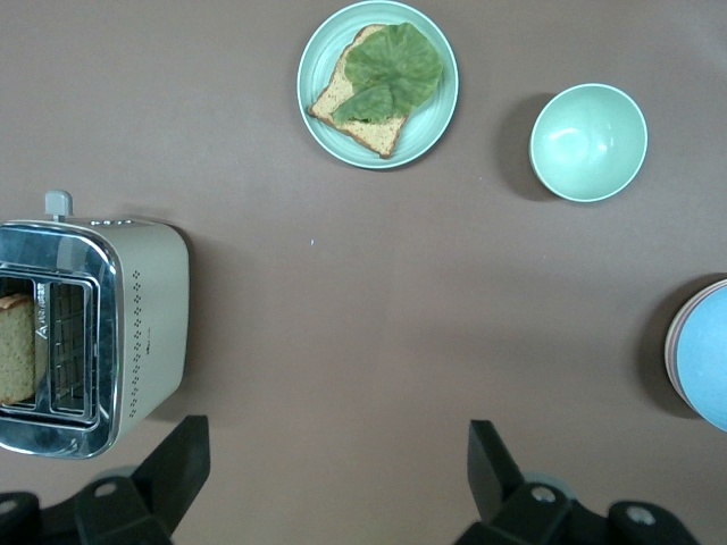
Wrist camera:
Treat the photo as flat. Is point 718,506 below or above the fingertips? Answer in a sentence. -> Point 718,506 appears below the fingertips in the photo.
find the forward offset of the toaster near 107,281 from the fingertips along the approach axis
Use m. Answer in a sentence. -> The axial distance from the jaws to the toaster near 107,281 is 0.272 meters.
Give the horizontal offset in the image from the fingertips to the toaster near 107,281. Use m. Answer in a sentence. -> The side offset from the fingertips to the toaster near 107,281 works out to 0.247 meters to the left.
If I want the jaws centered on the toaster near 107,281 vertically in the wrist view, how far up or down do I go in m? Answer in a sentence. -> The up/down move of the end effector in its own frame that lines it up with the toaster near 107,281 is 0.035 meters up.
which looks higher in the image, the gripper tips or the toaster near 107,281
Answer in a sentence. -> In the image, the toaster near 107,281 appears higher than the gripper tips.
